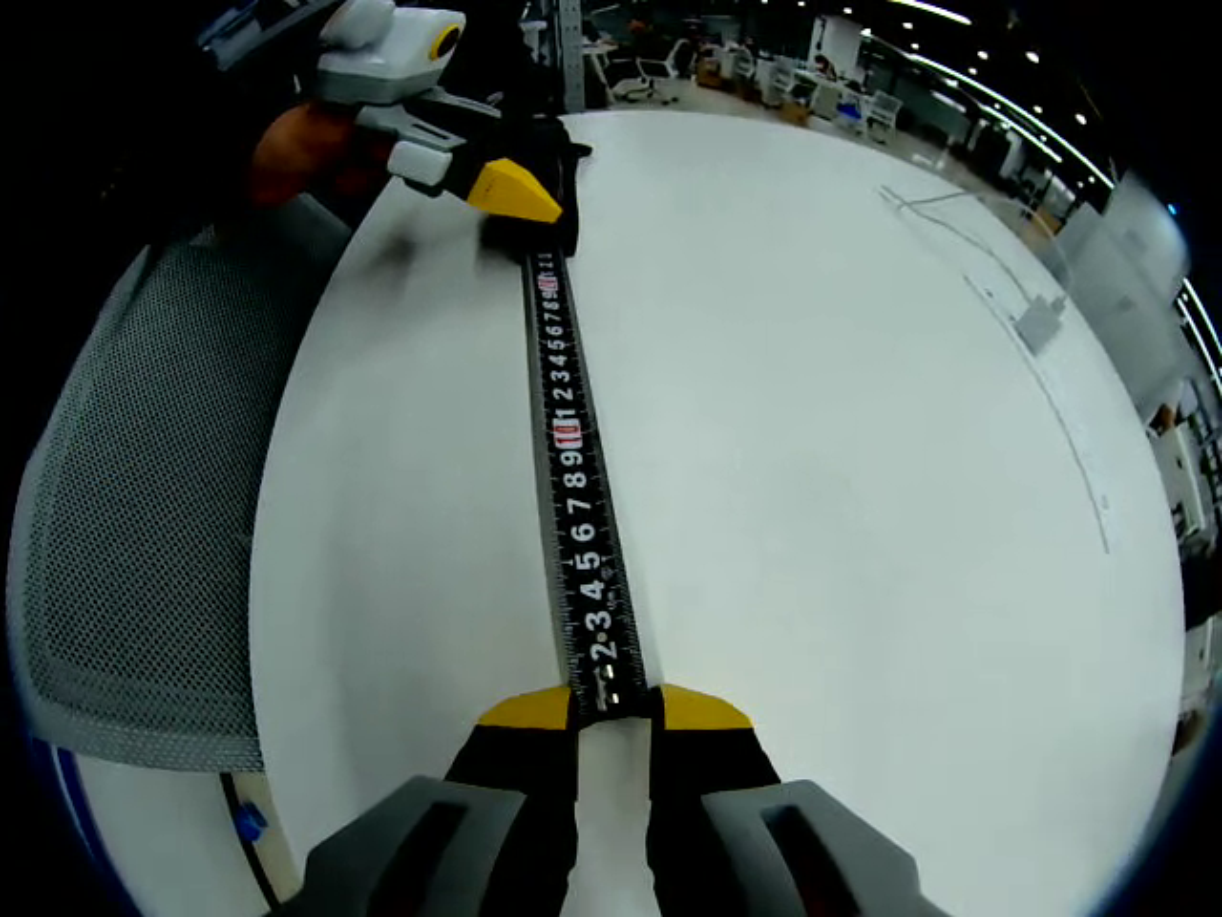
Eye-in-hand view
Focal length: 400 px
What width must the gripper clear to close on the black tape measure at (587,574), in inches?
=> Approximately 0.9 in
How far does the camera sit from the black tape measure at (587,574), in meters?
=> Approximately 0.124 m
